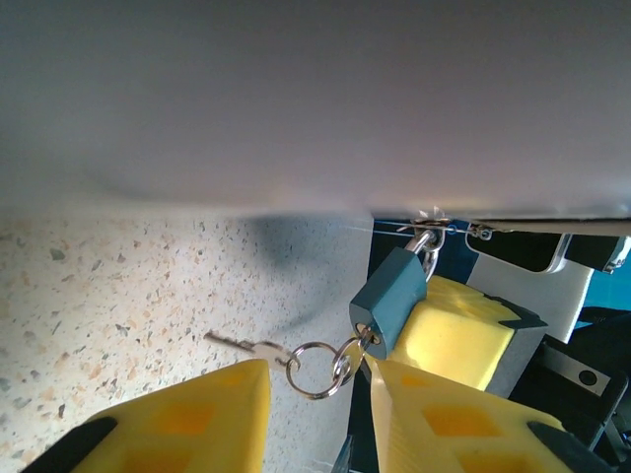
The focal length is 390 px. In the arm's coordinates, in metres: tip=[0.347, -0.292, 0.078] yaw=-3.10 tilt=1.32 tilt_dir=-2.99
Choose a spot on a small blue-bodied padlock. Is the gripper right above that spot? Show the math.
Small blue-bodied padlock: at (387, 301)
Where the gripper would land: (98, 333)
Error right in the picture ≈ 0.019 m
Error up in the picture ≈ 0.011 m
Picture right, in the arm's axes = (cos(yaw), sin(yaw)) = (cos(-3.10), sin(-3.10)) = (-0.999, -0.042)
Picture up, in the arm's axes = (-sin(yaw), cos(yaw)) = (0.042, -0.999)
Move = error right × picture right + error up × picture up = 0.019 × (-0.999, -0.042) + 0.011 × (0.042, -0.999) = (-0.019, -0.012) m
Goal = tip + move = (0.347, -0.292) + (-0.019, -0.012) = (0.328, -0.304) m
Length of the move = √((-0.019)² + (-0.012)²) = 0.022 m
Lined up (within 0.02 m)? 0.022 ≥ 0.02, so no
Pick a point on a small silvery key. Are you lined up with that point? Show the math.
Small silvery key: at (240, 345)
Where the gripper would land: (98, 333)
Error right in the picture ≈ 0.076 m
Error up in the picture ≈ -0.058 m
Picture right, in the arm's axes = (cos(yaw), sin(yaw)) = (cos(-3.10), sin(-3.10)) = (-0.999, -0.042)
Picture up, in the arm's axes = (-sin(yaw), cos(yaw)) = (0.042, -0.999)
Move = error right × picture right + error up × picture up = 0.076 × (-0.999, -0.042) + (-0.058) × (0.042, -0.999) = (-0.078, 0.055) m
Goal = tip + move = (0.347, -0.292) + (-0.078, 0.055) = (0.269, -0.237) m
Length of the move = √((-0.078)² + 0.055²) = 0.095 m
Lined up (within 0.02 m)? 0.095 ≥ 0.02, so no
